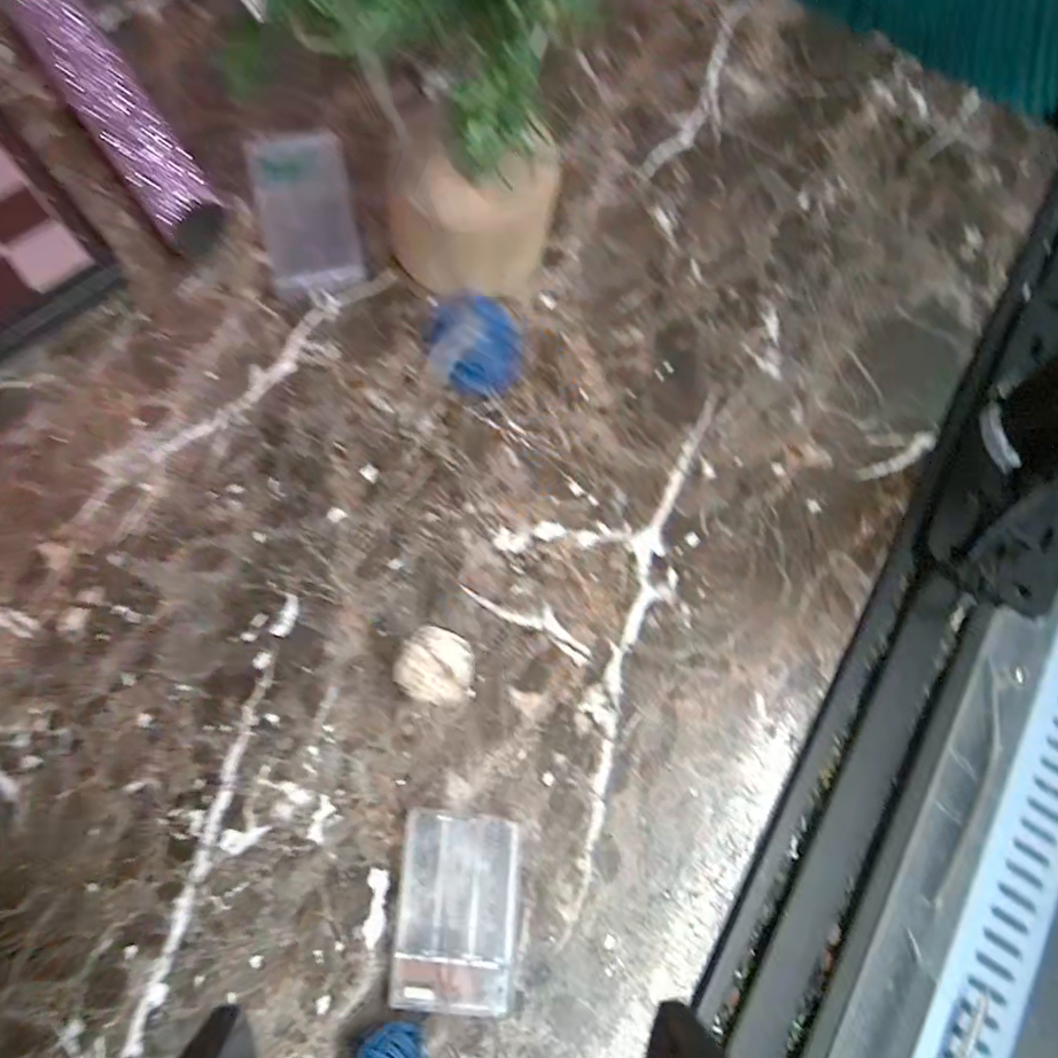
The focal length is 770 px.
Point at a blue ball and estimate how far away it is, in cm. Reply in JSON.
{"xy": [477, 347], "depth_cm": 44.1}
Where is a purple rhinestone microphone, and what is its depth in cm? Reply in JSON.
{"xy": [79, 55], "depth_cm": 44.7}
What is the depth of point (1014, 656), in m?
0.40
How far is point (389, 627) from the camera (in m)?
0.39
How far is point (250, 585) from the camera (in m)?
0.39
